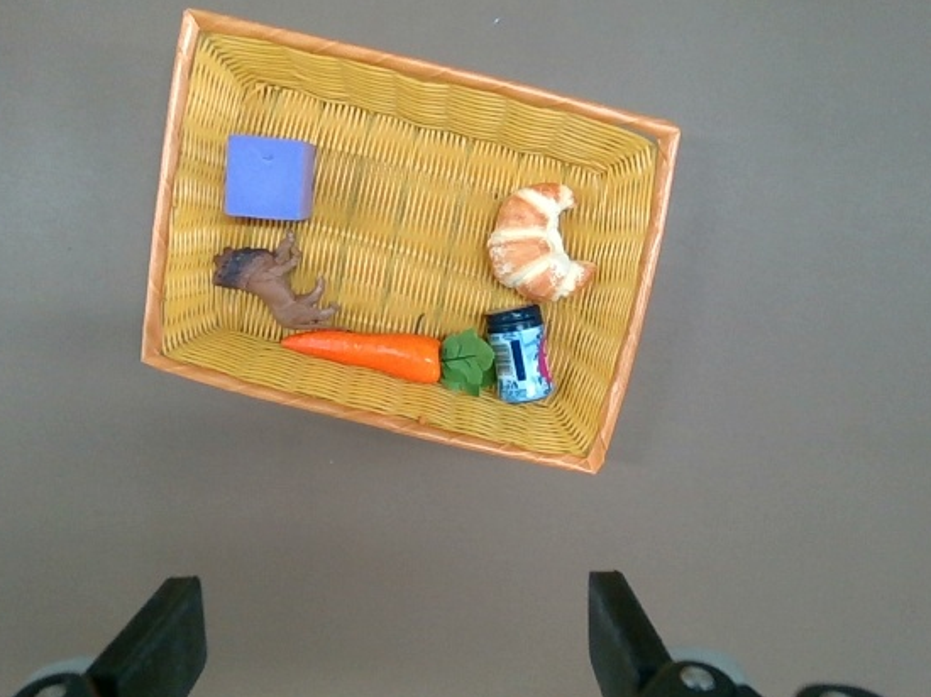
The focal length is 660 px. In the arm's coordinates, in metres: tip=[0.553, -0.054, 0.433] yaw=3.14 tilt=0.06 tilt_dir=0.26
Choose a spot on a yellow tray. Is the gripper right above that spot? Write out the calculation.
Yellow tray: at (608, 274)
Where the gripper would land: (453, 354)
Error right in the picture ≈ 0.131 m
Error up in the picture ≈ 0.064 m
Picture right, in the arm's axes = (cos(yaw), sin(yaw)) = (cos(3.14), sin(3.14)) = (-1.000, 0.002)
Picture up, in the arm's axes = (-sin(yaw), cos(yaw)) = (-0.002, -1.000)
Move = error right × picture right + error up × picture up = 0.131 × (-1.000, 0.002) + 0.064 × (-0.002, -1.000) = (-0.131, -0.064) m
New position = tip + move = (0.553, -0.054) + (-0.131, -0.064) = (0.422, -0.118) m
Distance to move = √((-0.131)² + (-0.064)²) = 0.146 m
Lined up (within 0.02 m)? 0.146 ≥ 0.02, so no
